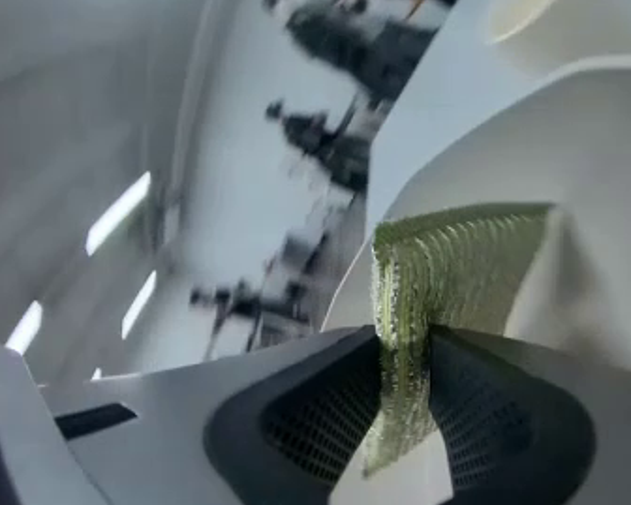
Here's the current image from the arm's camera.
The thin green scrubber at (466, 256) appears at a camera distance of 109 mm.
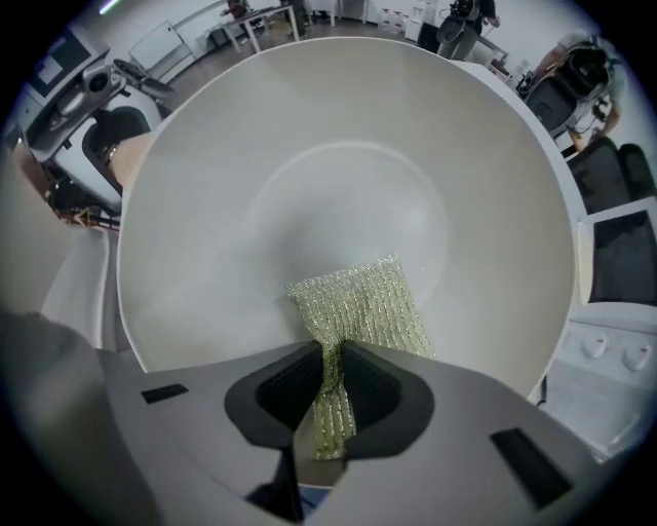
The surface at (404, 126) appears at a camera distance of 114 mm.
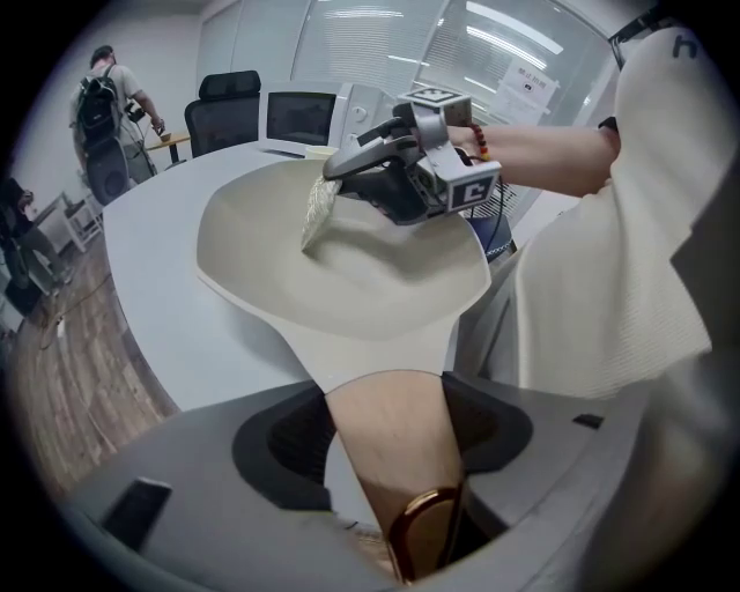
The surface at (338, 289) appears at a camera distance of 198 mm.
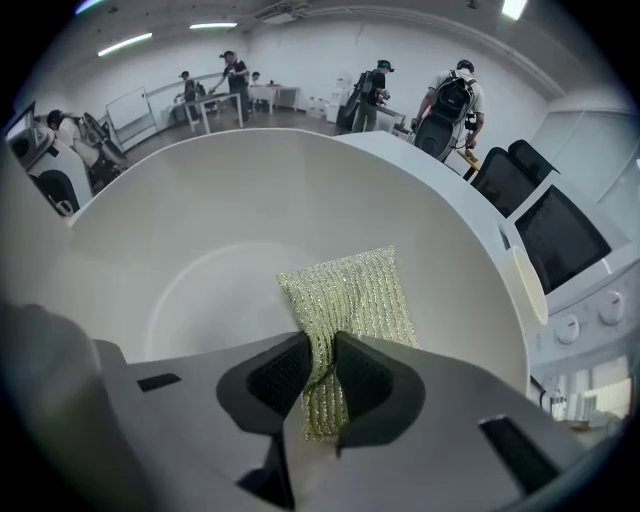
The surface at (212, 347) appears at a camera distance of 87 mm.
